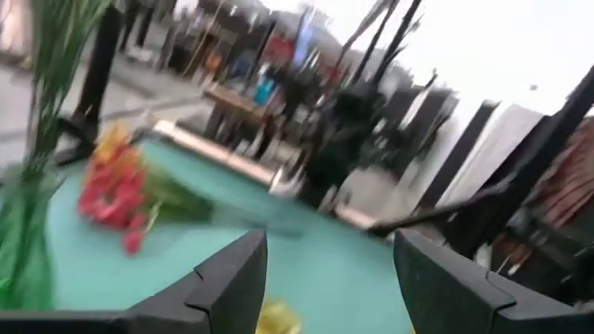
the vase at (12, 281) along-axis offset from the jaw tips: 11.3 centimetres
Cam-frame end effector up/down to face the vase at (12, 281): Down
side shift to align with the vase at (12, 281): Left by 23.1 centimetres
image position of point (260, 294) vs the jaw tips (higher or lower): Lower
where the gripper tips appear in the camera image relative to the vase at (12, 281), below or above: Above
